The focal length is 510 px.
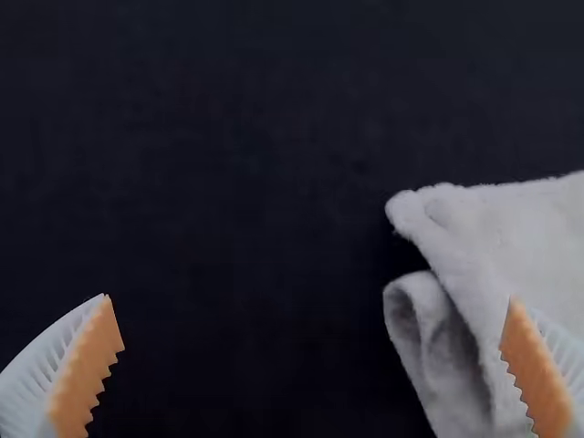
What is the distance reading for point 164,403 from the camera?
14.9 cm

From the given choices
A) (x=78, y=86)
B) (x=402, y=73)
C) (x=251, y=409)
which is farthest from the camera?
(x=402, y=73)

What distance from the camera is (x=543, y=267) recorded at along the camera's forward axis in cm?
19.2

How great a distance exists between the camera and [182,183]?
0.584 ft

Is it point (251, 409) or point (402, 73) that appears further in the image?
point (402, 73)

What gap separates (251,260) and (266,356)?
1.33 inches

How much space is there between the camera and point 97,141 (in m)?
0.177

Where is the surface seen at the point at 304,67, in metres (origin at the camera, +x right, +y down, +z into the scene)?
(-0.004, -0.069, 0.208)

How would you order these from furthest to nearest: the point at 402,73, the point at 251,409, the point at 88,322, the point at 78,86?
1. the point at 402,73
2. the point at 78,86
3. the point at 251,409
4. the point at 88,322

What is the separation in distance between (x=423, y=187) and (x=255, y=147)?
2.68 inches

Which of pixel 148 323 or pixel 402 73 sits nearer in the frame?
pixel 148 323

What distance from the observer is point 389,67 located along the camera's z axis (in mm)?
218

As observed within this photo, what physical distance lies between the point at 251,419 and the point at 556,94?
0.223 metres

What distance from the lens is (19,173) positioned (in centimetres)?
16.6

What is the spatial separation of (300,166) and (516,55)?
0.485ft

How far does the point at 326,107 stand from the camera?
20.2 centimetres

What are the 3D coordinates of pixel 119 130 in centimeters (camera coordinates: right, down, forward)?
(-7.6, -3.8, 18.1)

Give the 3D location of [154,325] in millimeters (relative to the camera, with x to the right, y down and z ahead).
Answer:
(-53, 32, 158)

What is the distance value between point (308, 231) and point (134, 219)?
0.063 m

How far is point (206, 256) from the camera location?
0.170m

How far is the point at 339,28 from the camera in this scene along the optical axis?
221 millimetres

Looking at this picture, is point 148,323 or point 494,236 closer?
point 148,323

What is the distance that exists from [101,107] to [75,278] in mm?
72
